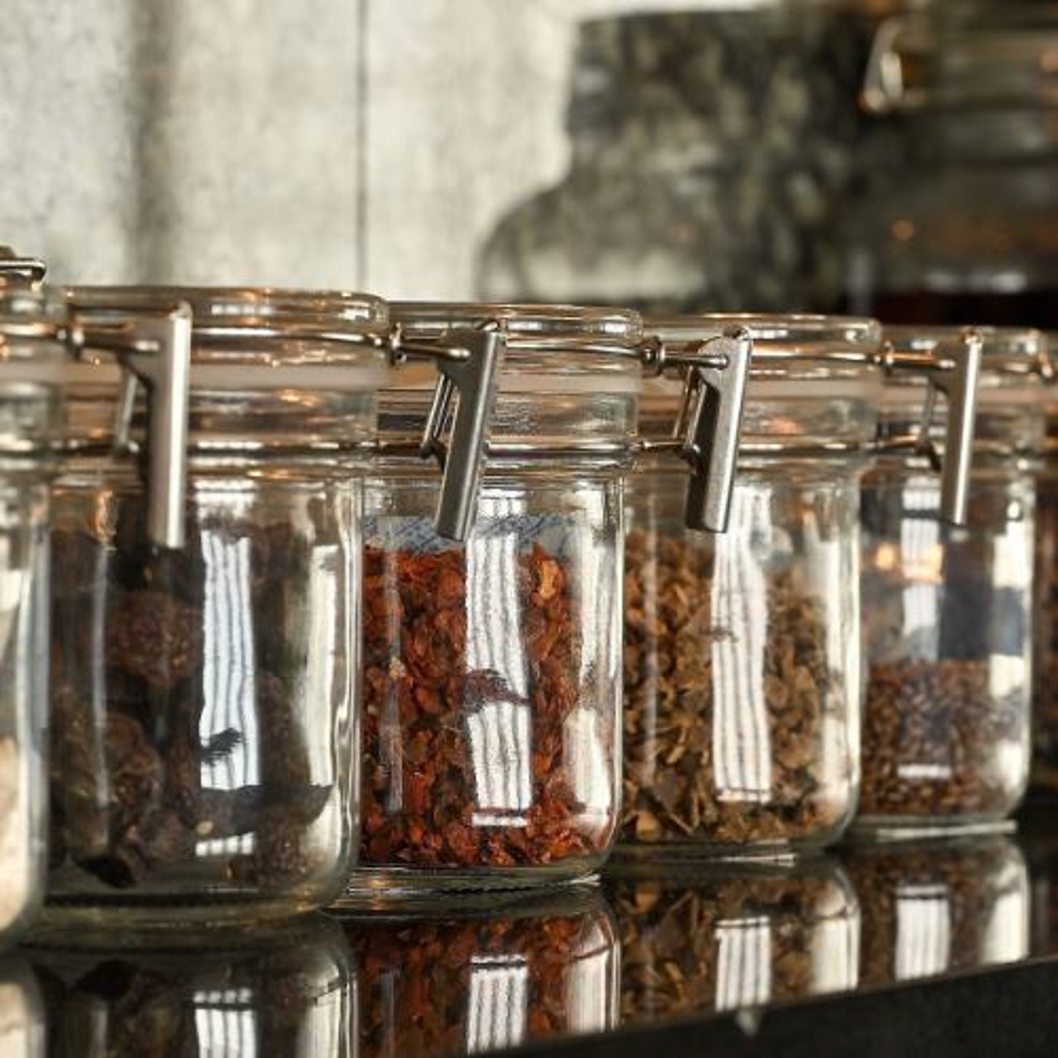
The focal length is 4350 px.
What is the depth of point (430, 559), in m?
1.04
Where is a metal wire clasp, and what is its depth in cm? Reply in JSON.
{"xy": [161, 381], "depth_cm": 93.9}
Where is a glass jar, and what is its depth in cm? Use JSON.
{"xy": [214, 618], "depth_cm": 97.3}
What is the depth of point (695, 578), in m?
1.13
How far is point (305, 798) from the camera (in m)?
0.99
